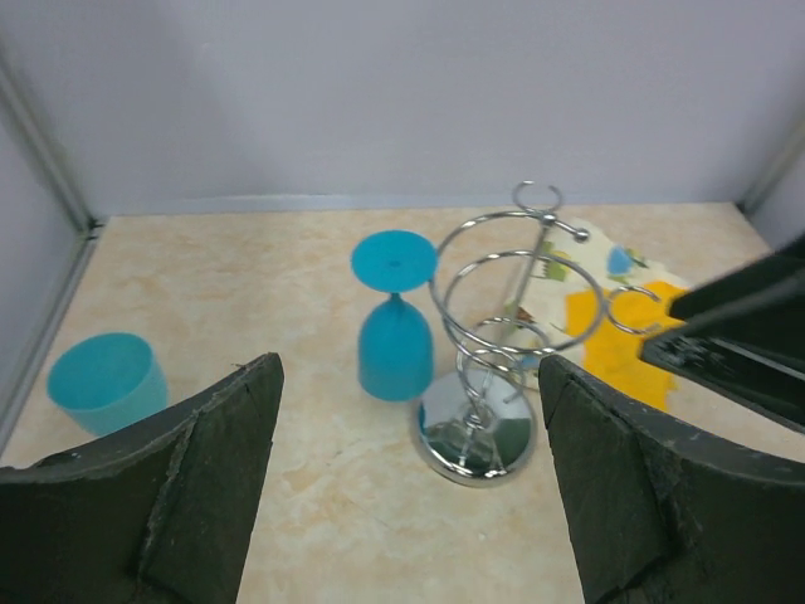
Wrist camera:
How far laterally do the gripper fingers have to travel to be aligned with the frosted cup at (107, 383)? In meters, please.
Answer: 0.287 meters to the left.
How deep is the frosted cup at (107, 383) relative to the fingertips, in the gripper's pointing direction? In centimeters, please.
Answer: 15.4 centimeters.
